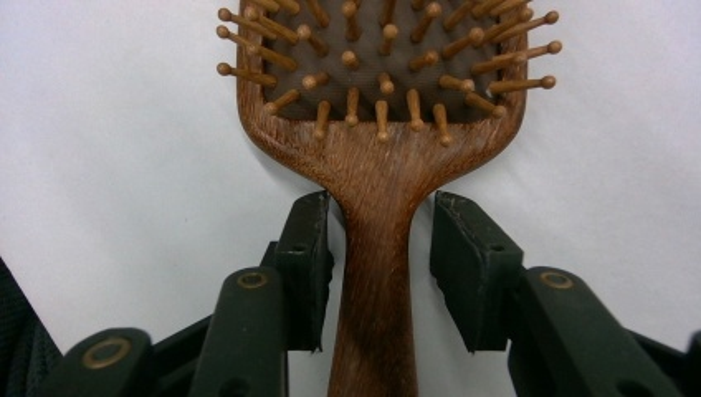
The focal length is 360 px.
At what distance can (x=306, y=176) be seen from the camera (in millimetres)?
89

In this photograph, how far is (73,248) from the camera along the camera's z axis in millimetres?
114

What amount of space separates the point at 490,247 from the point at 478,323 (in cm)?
1.6

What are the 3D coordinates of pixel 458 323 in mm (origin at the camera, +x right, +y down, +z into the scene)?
(25, 28, 81)

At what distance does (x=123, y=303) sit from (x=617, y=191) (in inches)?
6.25

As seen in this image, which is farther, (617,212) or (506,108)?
(617,212)

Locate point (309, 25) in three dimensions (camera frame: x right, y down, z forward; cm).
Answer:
(-0.9, -4.0, 8.3)

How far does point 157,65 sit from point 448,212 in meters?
0.10

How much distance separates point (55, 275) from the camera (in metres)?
0.11

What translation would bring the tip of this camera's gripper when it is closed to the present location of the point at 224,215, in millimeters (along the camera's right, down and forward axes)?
(-49, -1, 2)

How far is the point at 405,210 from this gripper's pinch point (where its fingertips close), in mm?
27

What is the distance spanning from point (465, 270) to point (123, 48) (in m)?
0.13

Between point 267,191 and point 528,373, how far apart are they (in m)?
0.08

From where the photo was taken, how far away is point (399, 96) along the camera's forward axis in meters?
0.08

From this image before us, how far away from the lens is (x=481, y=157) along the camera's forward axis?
8.7 cm

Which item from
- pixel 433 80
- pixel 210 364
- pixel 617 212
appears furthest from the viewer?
pixel 617 212

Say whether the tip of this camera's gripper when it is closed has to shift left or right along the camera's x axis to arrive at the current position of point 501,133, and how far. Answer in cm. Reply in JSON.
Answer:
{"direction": "right", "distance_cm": 2.7}

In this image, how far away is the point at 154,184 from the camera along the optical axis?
11.6 centimetres

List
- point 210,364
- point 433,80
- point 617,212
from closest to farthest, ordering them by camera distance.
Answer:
point 210,364 < point 433,80 < point 617,212

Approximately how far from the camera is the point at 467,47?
3.17 inches

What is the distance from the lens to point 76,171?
11.6 centimetres

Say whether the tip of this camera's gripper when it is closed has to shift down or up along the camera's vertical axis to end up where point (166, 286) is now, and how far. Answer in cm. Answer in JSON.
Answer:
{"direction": "down", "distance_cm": 2.2}

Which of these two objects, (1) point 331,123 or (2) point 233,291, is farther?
(1) point 331,123

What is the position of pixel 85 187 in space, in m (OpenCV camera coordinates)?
(-0.086, -0.003, 0.116)

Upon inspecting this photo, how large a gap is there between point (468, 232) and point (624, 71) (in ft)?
0.29

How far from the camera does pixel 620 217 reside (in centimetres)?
10.9

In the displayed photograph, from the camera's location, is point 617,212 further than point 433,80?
Yes
